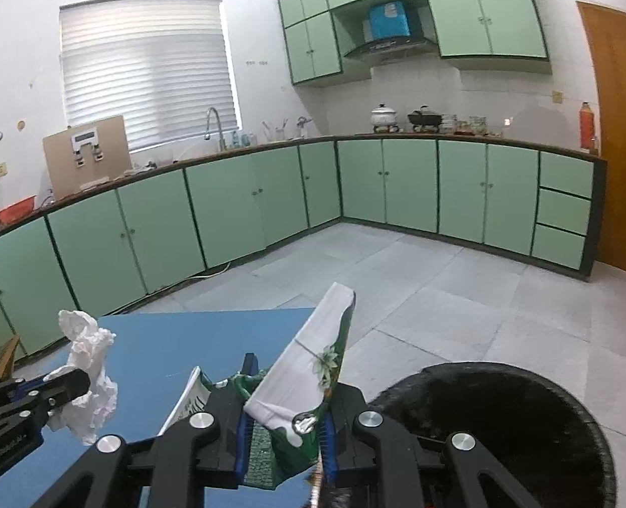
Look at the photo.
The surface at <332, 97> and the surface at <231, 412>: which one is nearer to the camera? the surface at <231, 412>
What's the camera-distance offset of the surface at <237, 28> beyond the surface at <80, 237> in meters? 0.89 m
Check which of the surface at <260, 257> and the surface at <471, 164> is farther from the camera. the surface at <260, 257>
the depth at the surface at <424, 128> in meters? 2.21 m
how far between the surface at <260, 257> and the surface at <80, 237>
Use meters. 1.26 m
